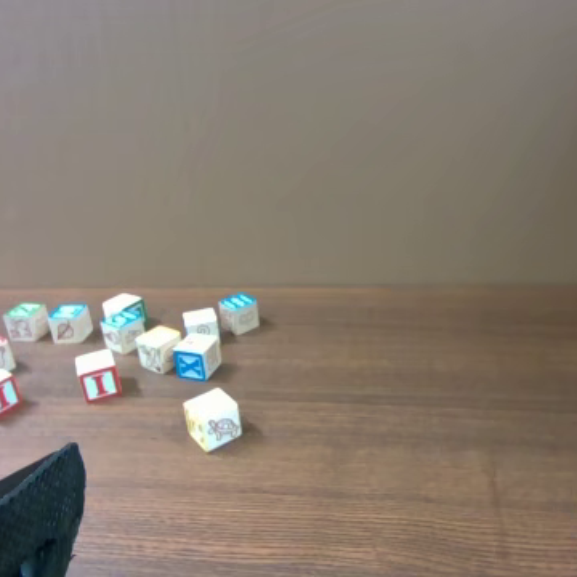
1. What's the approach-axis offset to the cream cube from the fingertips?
about 225 millimetres
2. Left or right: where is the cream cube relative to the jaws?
left
